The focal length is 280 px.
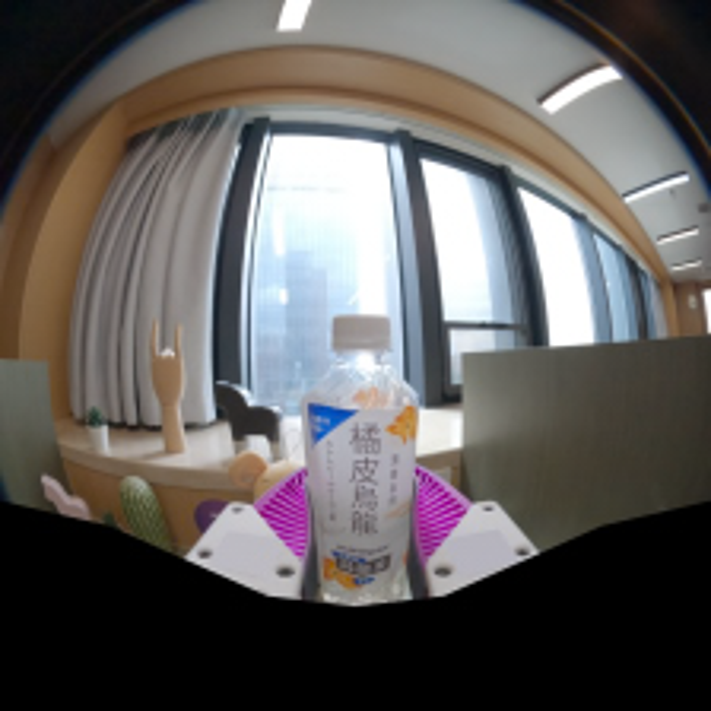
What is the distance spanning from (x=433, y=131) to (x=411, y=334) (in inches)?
45.71

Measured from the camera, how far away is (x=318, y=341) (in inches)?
44.15

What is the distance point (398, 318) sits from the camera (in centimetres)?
120.7

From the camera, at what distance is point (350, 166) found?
3.850ft

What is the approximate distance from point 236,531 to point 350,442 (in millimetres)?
56

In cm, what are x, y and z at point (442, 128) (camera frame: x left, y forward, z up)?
(-46.9, 106.2, 122.7)

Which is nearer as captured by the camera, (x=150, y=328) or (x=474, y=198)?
(x=150, y=328)

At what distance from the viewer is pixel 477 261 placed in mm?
1269

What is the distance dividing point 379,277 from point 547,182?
1.519 m

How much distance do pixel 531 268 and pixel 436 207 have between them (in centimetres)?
62.0

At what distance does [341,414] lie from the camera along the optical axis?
0.331 feet

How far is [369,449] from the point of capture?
10.1cm

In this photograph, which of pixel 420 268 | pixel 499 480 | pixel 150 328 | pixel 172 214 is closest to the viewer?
pixel 499 480

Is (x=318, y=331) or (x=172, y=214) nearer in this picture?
(x=172, y=214)

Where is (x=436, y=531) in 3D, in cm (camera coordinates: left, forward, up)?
(-2.9, 8.3, -6.4)

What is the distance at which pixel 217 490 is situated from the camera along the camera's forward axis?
1.345 feet

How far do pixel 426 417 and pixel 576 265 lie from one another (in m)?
1.930

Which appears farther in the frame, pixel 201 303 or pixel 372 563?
pixel 201 303

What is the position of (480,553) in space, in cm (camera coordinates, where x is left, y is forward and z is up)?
(-4.0, 6.5, -6.4)

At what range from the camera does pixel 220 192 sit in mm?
792

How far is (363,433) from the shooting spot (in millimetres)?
100

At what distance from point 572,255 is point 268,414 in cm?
237.1

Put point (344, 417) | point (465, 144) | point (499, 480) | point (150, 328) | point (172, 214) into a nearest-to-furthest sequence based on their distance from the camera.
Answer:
point (344, 417), point (499, 480), point (150, 328), point (172, 214), point (465, 144)
